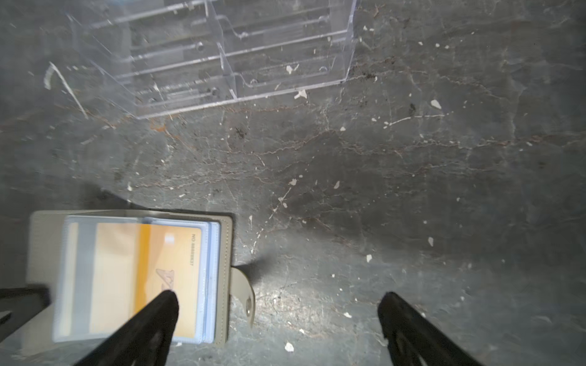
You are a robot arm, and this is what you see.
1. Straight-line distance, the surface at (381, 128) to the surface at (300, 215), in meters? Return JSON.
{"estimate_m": 0.097}
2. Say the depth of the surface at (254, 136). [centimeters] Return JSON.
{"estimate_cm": 18.5}
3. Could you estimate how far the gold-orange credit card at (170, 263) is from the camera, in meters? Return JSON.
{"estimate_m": 0.178}
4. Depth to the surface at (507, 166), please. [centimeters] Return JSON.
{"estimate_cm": 17.7}
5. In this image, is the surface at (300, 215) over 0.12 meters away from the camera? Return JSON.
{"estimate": true}
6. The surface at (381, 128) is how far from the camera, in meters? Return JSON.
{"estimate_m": 0.181}
